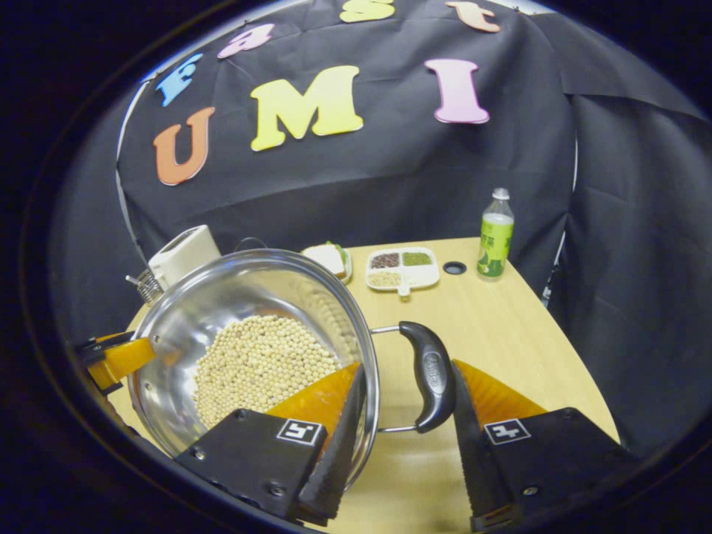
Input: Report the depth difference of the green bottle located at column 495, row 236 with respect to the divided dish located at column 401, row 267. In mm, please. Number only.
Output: -150
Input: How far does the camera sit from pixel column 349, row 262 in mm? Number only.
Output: 597
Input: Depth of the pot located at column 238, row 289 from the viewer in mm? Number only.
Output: 249
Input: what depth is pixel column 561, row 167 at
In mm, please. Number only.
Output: 524
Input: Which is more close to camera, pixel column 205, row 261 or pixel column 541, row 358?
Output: pixel column 541, row 358
